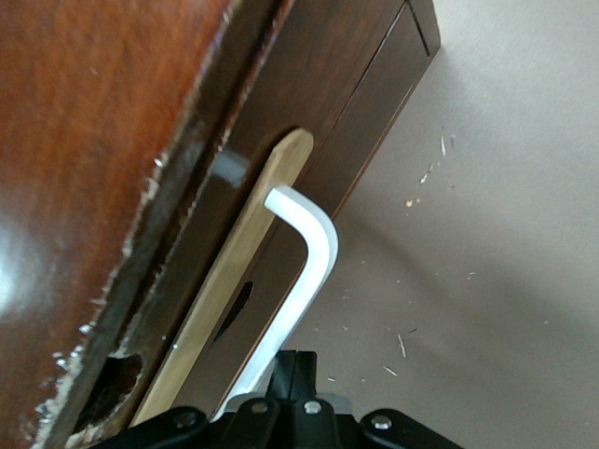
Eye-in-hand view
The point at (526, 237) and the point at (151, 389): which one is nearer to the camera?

the point at (151, 389)

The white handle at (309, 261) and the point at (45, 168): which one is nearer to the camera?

the point at (45, 168)

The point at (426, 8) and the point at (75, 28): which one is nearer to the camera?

the point at (75, 28)

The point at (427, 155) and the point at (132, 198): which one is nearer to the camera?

the point at (132, 198)

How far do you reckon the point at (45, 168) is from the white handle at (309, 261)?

8 cm

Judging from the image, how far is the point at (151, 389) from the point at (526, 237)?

23 cm

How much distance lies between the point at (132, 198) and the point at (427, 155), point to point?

22 cm

